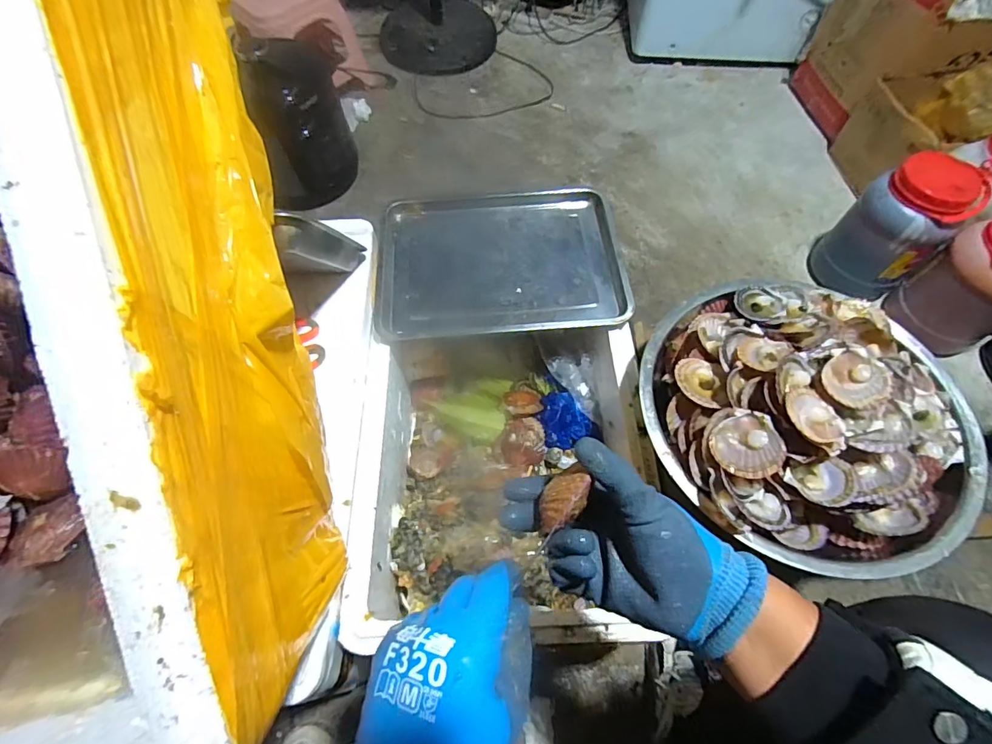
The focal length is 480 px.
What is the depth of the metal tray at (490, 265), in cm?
78.4
